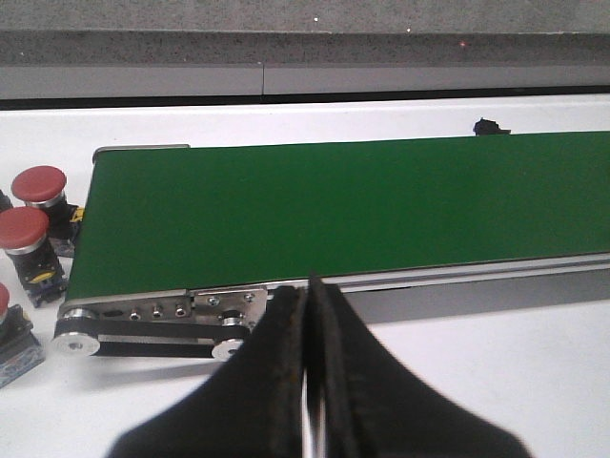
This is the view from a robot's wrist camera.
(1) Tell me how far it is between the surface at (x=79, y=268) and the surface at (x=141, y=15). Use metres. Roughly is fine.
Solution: 0.33 m
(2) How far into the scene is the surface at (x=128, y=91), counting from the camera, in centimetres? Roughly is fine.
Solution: 55 cm
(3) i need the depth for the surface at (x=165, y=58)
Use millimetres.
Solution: 526 mm
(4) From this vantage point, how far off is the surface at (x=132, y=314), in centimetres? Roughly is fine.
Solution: 31 cm
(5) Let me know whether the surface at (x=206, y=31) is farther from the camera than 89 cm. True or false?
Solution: false
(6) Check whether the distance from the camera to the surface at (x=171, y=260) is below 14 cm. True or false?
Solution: false
